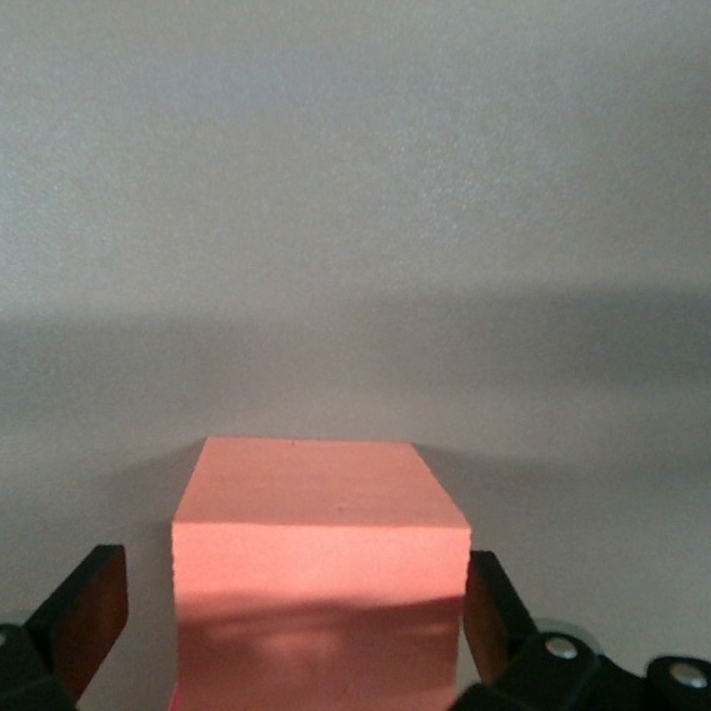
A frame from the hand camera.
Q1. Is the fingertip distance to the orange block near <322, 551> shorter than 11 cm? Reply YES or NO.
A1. YES

